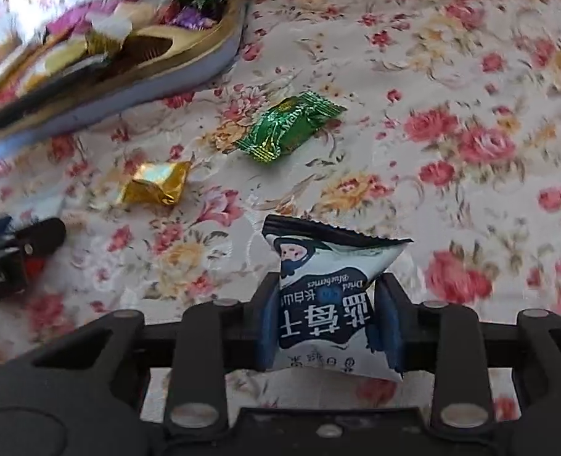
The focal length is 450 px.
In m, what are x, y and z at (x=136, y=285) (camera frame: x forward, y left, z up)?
(0.219, 0.071, -0.029)

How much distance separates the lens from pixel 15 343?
22.1cm

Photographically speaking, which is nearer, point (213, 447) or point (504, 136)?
point (213, 447)

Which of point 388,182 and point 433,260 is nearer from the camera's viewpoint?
point 433,260

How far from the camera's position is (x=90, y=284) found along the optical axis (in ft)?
0.754

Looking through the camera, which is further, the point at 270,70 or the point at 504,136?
the point at 270,70

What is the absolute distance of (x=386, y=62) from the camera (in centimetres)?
25.9

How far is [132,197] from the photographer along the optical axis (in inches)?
9.99

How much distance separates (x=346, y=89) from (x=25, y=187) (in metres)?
0.243

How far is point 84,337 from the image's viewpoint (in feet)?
0.266

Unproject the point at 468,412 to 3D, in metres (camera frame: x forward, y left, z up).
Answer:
(0.057, -0.025, -0.027)

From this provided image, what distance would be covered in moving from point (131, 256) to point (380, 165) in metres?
0.136

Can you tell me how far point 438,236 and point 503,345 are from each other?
0.106 m

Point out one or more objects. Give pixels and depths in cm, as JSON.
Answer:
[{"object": "blue-and-white blueberry packet", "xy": [330, 291], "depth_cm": 12.7}]

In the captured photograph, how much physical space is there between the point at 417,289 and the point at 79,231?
0.194 meters

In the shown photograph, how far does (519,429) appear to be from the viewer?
51 millimetres

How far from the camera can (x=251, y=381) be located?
0.172m

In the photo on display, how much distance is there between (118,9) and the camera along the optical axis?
329mm
